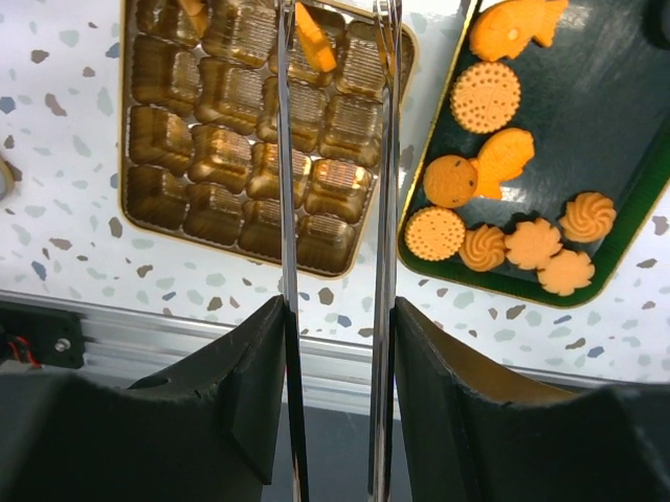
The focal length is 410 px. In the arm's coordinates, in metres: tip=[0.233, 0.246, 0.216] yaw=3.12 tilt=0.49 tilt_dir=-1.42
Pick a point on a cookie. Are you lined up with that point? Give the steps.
Cookie: at (315, 36)
Going straight down, the gripper lands at: (362, 193)
Gap right in the picture ≈ -0.027 m
Gap up in the picture ≈ 0.101 m
Picture right, in the arm's axes = (cos(yaw), sin(yaw)) = (cos(3.12), sin(3.12)) = (-1.000, 0.022)
Picture up, in the arm's axes = (-sin(yaw), cos(yaw)) = (-0.022, -1.000)
Move = gap right · picture right + gap up · picture up = -0.027 · (-1.000, 0.022) + 0.101 · (-0.022, -1.000) = (0.025, -0.102) m
Goal = tip + move = (0.233, 0.246) + (0.025, -0.102) = (0.258, 0.144) m
Distance to move = √(0.025² + (-0.102)²) = 0.105 m
Lined up (within 0.02 m)? 0.105 ≥ 0.02, so no
